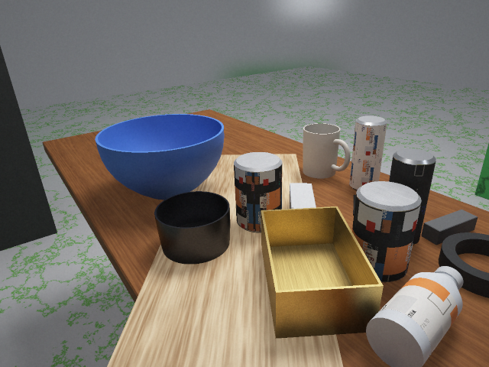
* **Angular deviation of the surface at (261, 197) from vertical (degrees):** 0
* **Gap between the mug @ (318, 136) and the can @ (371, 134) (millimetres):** 5
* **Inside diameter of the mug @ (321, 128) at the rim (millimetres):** 70
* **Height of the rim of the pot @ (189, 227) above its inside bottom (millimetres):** 54
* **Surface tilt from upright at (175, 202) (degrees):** 1
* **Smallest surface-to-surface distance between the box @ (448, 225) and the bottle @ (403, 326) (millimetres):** 103
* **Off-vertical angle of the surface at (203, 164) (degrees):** 16
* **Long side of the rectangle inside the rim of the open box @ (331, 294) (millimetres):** 157
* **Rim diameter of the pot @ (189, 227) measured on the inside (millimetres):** 103
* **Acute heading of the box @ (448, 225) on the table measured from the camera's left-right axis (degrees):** 26
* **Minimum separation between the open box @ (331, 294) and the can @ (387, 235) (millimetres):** 7
